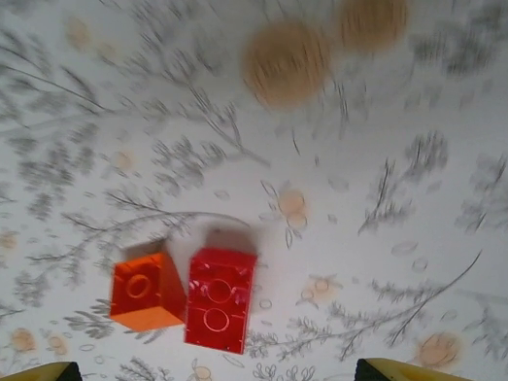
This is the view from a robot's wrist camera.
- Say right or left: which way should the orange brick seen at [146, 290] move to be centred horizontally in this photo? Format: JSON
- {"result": "right"}
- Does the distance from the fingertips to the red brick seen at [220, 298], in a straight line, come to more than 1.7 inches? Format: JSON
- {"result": true}
